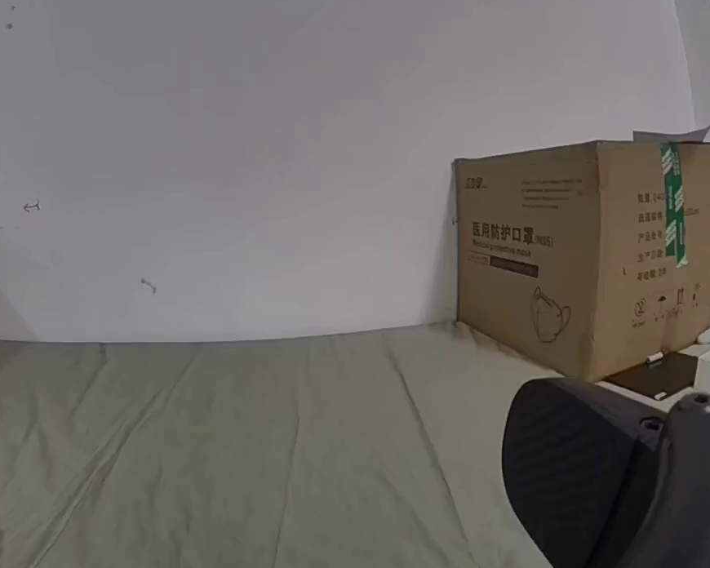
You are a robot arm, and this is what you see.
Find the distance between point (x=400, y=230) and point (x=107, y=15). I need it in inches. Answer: 42.4 in
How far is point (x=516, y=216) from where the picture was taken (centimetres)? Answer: 115.0 cm or so.
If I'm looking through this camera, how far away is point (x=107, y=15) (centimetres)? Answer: About 100.7 cm from the camera.
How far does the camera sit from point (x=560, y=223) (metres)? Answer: That's 0.996 m.
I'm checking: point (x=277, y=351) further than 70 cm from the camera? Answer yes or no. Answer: yes
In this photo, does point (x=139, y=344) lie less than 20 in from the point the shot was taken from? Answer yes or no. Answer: no
